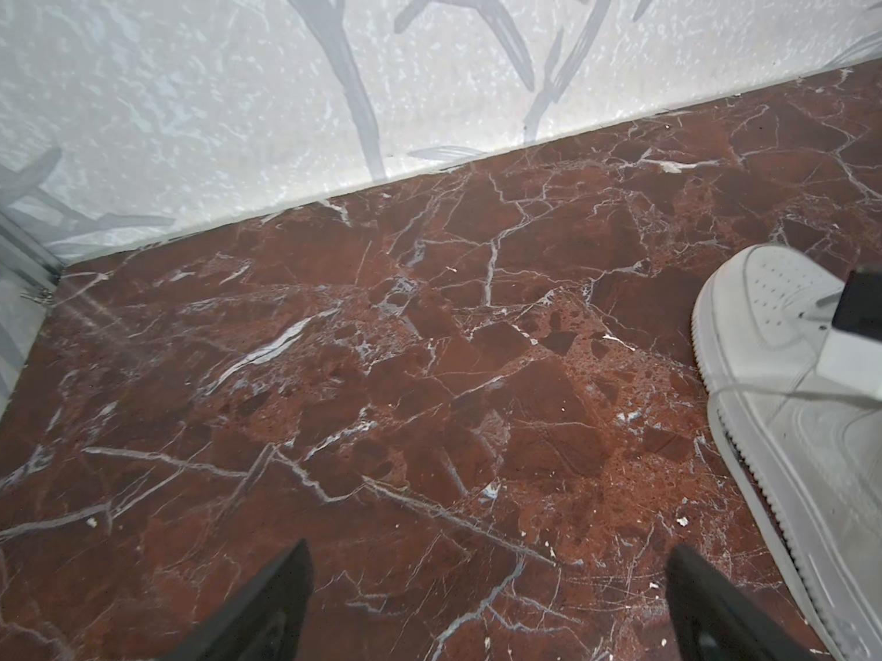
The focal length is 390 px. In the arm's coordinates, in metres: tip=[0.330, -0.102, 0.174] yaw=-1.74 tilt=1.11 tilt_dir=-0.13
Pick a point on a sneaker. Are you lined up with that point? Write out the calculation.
Sneaker: pixel (835, 470)
Where the gripper would land if lowered straight down: (500, 621)
Offset right in the picture ~ 0.178 m
Offset up in the picture ~ 0.057 m
Picture right, in the arm's axes = (cos(yaw), sin(yaw)) = (cos(-1.74), sin(-1.74)) = (-0.168, -0.986)
Picture up, in the arm's axes = (-sin(yaw), cos(yaw)) = (0.986, -0.168)
Move = offset right * picture right + offset up * picture up = 0.178 * (-0.168, -0.986) + 0.057 * (0.986, -0.168) = (0.026, -0.185) m
Target = tip + move = (0.330, -0.102) + (0.026, -0.185) = (0.356, -0.287) m
Distance to move = sqrt(0.026**2 + (-0.185)**2) = 0.187 m
Lined up (within 0.02 m)? 0.187 >= 0.02, so no
